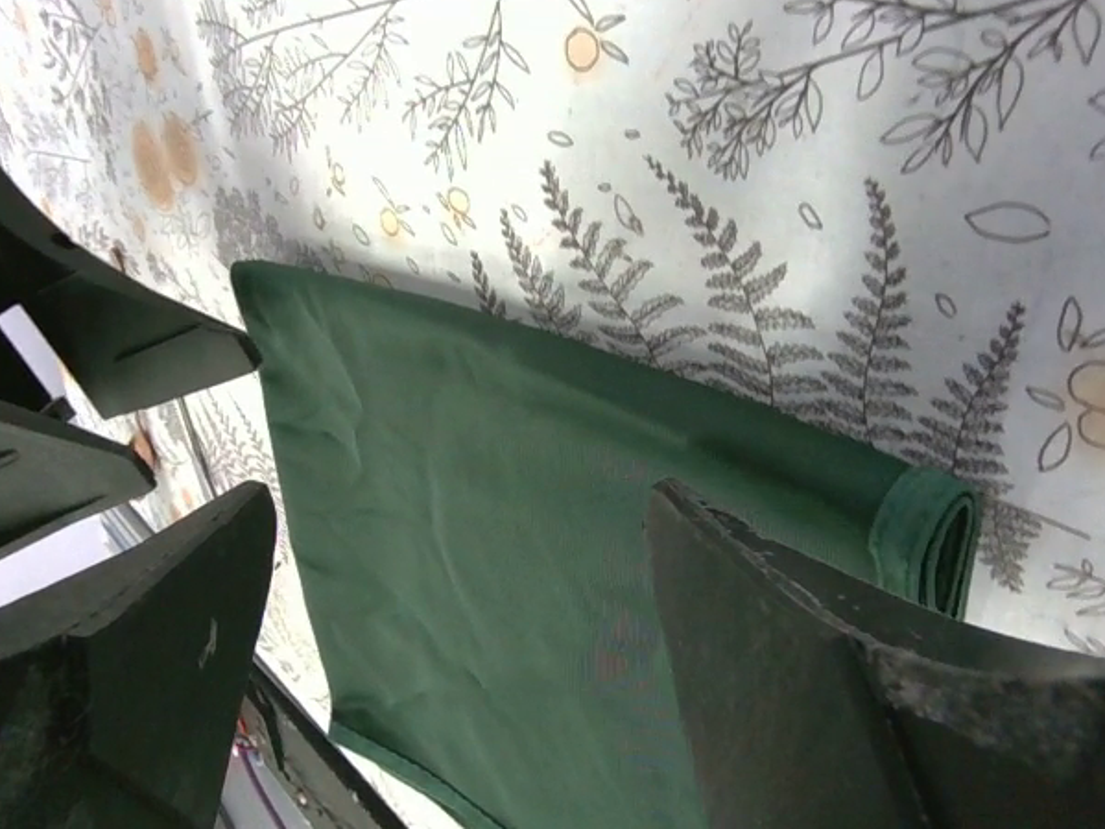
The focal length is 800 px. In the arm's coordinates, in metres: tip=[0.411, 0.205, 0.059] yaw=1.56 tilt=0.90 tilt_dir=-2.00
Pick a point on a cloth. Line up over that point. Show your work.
Cloth: at (480, 440)
Spot straight below the gripper: (629, 400)
Gap right in the picture ≈ -0.052 m
Gap up in the picture ≈ -0.038 m
Picture right, in the arm's axes = (cos(yaw), sin(yaw)) = (cos(1.56), sin(1.56)) = (0.011, 1.000)
Picture up, in the arm's axes = (-sin(yaw), cos(yaw)) = (-1.000, 0.011)
Move = gap right · picture right + gap up · picture up = -0.052 · (0.011, 1.000) + (-0.038) · (-1.000, 0.011) = (0.037, -0.052) m
Goal = tip + move = (0.411, 0.205) + (0.037, -0.052) = (0.448, 0.153) m
Distance to move = √(0.037² + (-0.052)²) = 0.064 m
Lined up before the move (within 0.02 m)? 0.064 ≥ 0.02, so no
